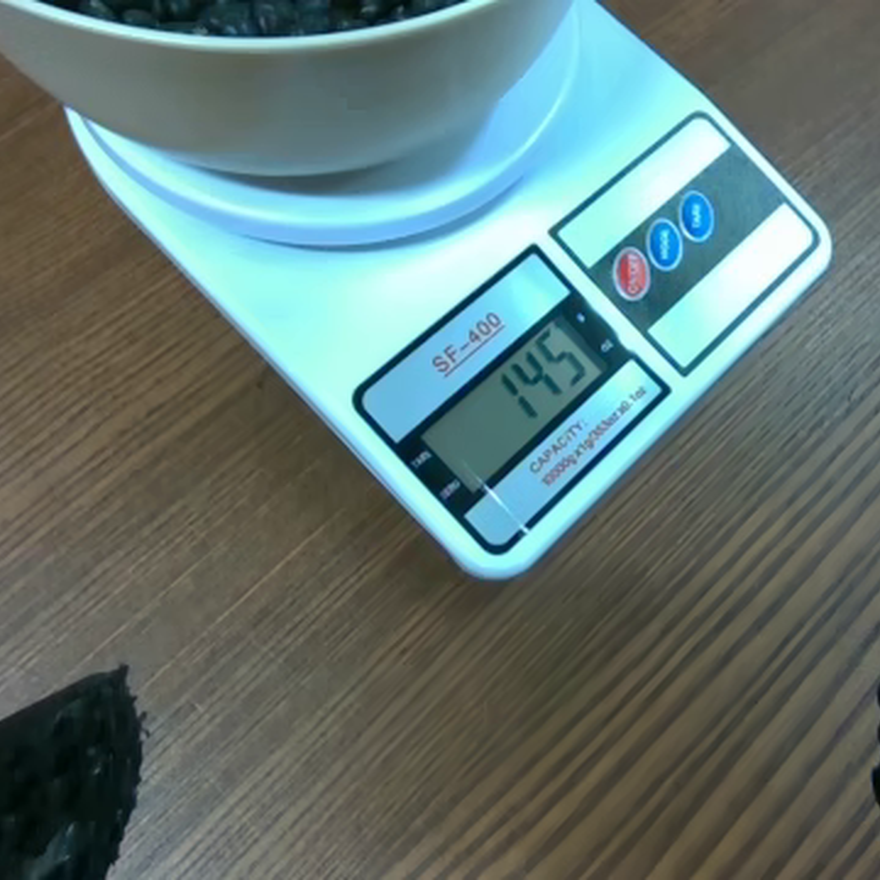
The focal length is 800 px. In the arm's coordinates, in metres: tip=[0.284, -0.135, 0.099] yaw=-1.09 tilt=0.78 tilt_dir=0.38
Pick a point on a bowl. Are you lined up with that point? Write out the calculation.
Bowl: pixel (260, 106)
Spot straight below the gripper: (478, 711)
Gap right in the picture ≈ -0.047 m
Gap up in the picture ≈ 0.106 m
Picture right, in the arm's axes = (cos(yaw), sin(yaw)) = (cos(-1.09), sin(-1.09)) = (0.462, -0.887)
Picture up, in the arm's axes = (-sin(yaw), cos(yaw)) = (0.887, 0.462)
Move = gap right * picture right + gap up * picture up = -0.047 * (0.462, -0.887) + 0.106 * (0.887, 0.462) = (0.072, 0.091) m
Target = tip + move = (0.284, -0.135) + (0.072, 0.091) = (0.356, -0.044) m
Length of the move = sqrt(0.072^2 + 0.091^2) = 0.116 m
Lined up (within 0.02 m)? 0.116 >= 0.02, so no
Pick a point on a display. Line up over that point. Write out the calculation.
Display: pixel (553, 367)
Spot straight below the gripper: (478, 711)
Gap right in the picture ≈ 0.017 m
Gap up in the picture ≈ 0.088 m
Picture right, in the arm's axes = (cos(yaw), sin(yaw)) = (cos(-1.09), sin(-1.09)) = (0.462, -0.887)
Picture up, in the arm's axes = (-sin(yaw), cos(yaw)) = (0.887, 0.462)
Move = gap right * picture right + gap up * picture up = 0.017 * (0.462, -0.887) + 0.088 * (0.887, 0.462) = (0.086, 0.026) m
Target = tip + move = (0.284, -0.135) + (0.086, 0.026) = (0.370, -0.109) m
Length of the move = sqrt(0.086^2 + 0.026^2) = 0.090 m
Lined up before moving (within 0.02 m)? 0.090 >= 0.02, so no
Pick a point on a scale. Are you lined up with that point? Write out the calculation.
Scale: pixel (499, 294)
Spot straight below the gripper: (478, 711)
Gap right in the picture ≈ 0.001 m
Gap up in the picture ≈ 0.106 m
Picture right, in the arm's axes = (cos(yaw), sin(yaw)) = (cos(-1.09), sin(-1.09)) = (0.462, -0.887)
Picture up, in the arm's axes = (-sin(yaw), cos(yaw)) = (0.887, 0.462)
Move = gap right * picture right + gap up * picture up = 0.001 * (0.462, -0.887) + 0.106 * (0.887, 0.462) = (0.094, 0.048) m
Target = tip + move = (0.284, -0.135) + (0.094, 0.048) = (0.378, -0.087) m
Length of the move = sqrt(0.094^2 + 0.048^2) = 0.106 m
Lined up (within 0.02 m)? 0.106 >= 0.02, so no
